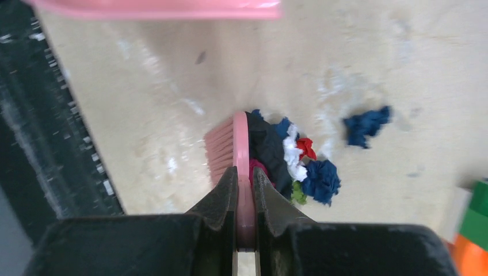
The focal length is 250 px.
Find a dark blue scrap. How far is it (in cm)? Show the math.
Position in the image: (320, 184)
Endpoints: (315, 199), (327, 160)
Size in the image = sqrt((327 - 315)**2 + (199 - 160)**2) = 41 px
True size ~ 4.6 cm
Depth = focal length * true size / size in the image = 250 * 4.6 / 41 = 28.0 cm
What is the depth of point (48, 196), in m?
0.275
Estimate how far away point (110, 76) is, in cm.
25.7
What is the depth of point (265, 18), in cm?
24.9
